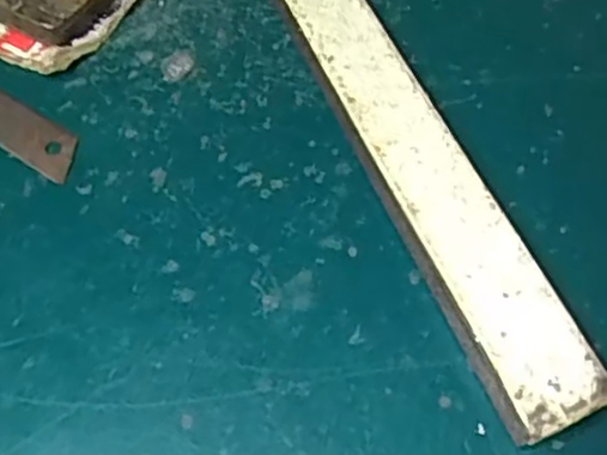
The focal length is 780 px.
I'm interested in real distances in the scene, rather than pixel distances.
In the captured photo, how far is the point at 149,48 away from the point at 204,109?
38 millimetres

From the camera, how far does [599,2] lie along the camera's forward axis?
29.0 centimetres

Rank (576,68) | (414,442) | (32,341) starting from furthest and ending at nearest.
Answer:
(576,68)
(32,341)
(414,442)

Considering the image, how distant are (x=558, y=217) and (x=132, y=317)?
0.453 feet

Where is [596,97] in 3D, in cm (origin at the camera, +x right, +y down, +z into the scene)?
(10.6, -4.7, 27.0)

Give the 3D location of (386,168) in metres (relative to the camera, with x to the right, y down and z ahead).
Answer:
(0.026, -0.019, 0.243)

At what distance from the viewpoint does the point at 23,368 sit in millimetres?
239

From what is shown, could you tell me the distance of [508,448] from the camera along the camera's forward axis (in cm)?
21.5

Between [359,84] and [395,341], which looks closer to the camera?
[395,341]

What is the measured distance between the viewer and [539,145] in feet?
0.862

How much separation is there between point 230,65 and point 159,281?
0.089 meters

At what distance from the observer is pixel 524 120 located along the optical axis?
0.268 meters

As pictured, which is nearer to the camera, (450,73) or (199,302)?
(199,302)

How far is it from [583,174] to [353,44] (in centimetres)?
9.1

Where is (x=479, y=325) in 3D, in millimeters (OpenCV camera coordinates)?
(49, 27, 215)

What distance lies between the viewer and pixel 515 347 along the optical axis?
0.210 m

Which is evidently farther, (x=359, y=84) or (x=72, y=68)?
(x=72, y=68)

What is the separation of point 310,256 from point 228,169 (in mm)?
45

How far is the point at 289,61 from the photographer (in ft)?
0.950

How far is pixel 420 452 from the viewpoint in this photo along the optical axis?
21.7 centimetres

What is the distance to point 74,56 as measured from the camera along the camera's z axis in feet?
0.958

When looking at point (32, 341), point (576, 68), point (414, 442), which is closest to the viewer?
point (414, 442)

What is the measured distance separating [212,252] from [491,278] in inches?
3.51
